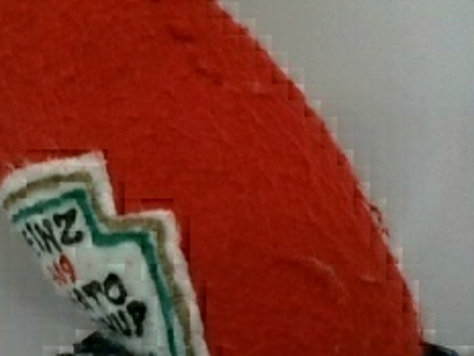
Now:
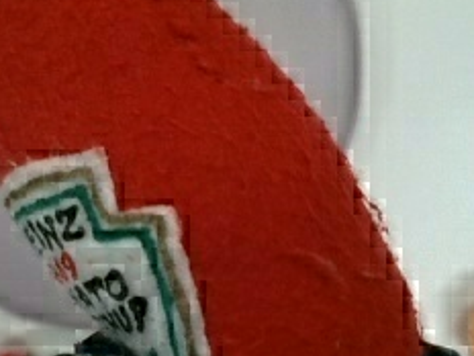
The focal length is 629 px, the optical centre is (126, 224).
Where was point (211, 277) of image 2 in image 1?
moved
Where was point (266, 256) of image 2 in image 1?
moved
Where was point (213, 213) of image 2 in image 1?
moved
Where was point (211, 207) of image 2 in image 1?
moved
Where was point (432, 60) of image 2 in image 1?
out of view
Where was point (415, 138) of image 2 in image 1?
out of view
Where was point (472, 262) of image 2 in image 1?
out of view
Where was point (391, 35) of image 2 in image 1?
out of view
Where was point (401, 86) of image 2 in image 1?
out of view
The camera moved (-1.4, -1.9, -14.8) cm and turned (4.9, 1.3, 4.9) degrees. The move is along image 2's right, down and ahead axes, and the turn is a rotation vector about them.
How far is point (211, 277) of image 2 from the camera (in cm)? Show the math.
Same point in image 1: it moved, so can't triangulate
Estimated depth ≈ 12.2 cm
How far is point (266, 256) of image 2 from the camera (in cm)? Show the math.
Same point in image 1: it moved, so can't triangulate
Estimated depth ≈ 12.1 cm
